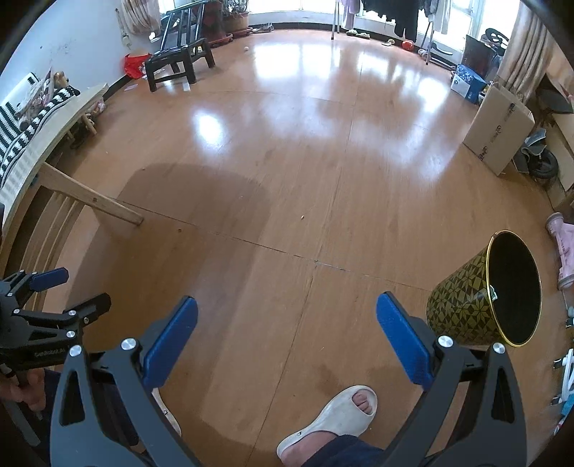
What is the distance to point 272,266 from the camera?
20.97 inches

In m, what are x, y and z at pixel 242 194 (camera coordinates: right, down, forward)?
(-0.136, -0.120, 0.634)

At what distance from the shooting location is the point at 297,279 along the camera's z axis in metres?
0.517

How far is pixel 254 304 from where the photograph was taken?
1.612 feet

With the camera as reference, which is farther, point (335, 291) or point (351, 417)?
point (335, 291)

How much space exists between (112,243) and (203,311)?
17.12 inches

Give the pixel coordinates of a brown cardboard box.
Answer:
[502, 126]

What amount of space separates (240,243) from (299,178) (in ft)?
0.877

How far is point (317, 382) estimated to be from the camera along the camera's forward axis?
405mm

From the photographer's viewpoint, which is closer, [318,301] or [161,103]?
[318,301]

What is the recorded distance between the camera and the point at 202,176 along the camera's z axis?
678 millimetres

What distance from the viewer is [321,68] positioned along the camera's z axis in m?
1.111

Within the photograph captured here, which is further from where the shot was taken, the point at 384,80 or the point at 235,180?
the point at 384,80

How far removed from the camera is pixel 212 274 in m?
0.525

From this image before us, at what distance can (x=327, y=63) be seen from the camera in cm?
117.2

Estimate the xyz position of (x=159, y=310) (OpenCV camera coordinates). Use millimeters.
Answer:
(-335, 196, 480)

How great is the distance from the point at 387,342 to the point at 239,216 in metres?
0.507

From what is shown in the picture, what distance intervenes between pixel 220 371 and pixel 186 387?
4.25 inches
